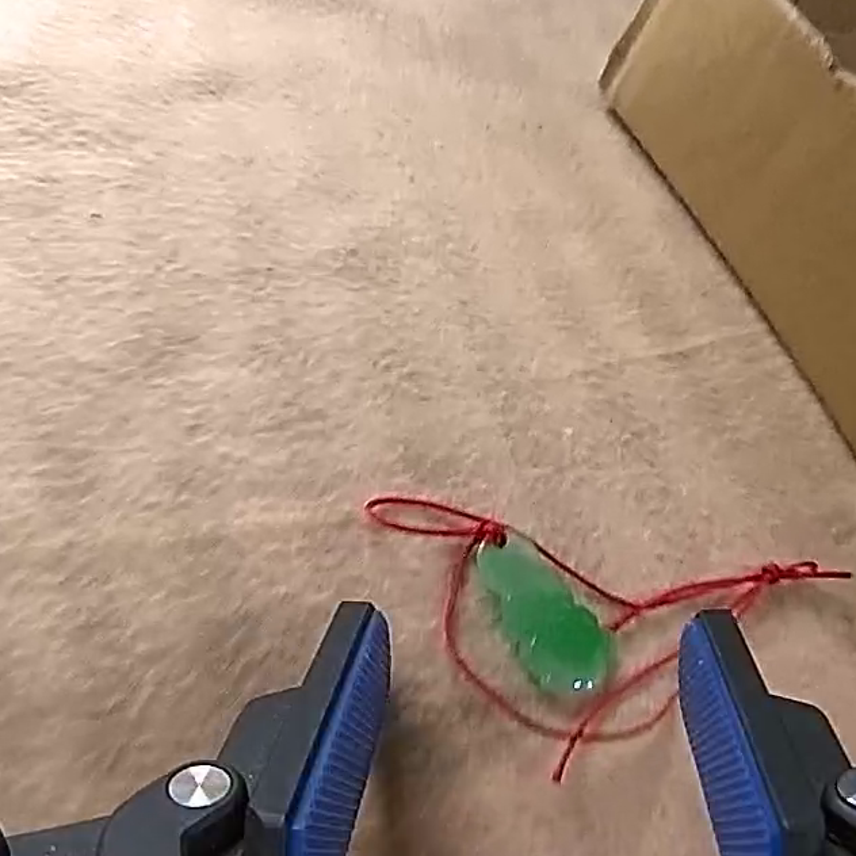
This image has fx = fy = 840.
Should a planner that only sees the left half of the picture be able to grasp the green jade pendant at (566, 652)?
no
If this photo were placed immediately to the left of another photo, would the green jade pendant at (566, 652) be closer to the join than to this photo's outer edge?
yes
